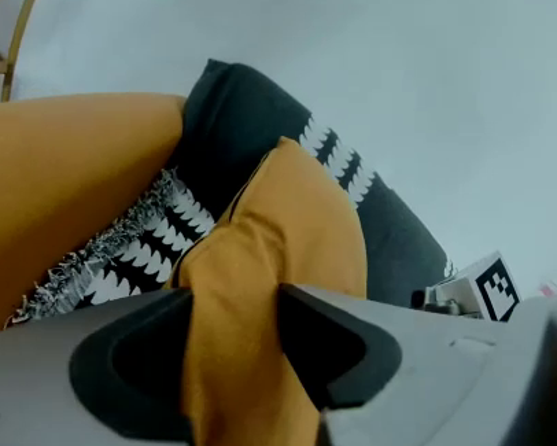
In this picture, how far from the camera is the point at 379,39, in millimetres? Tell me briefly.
The point at 379,39 appears at a camera distance of 322 millimetres.
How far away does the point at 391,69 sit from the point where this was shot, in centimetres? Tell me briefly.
Along the camera's viewing axis, the point at 391,69 is 35.8 centimetres out.
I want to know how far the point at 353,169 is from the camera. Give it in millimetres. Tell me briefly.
Looking through the camera, the point at 353,169 is about 408 millimetres away.
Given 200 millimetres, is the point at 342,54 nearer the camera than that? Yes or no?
no
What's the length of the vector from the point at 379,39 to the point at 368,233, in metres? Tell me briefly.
The 3D distance between the point at 379,39 and the point at 368,233 comes to 0.414 metres.
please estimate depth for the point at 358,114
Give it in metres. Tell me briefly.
The z-distance from the camera to the point at 358,114 is 0.408 metres.
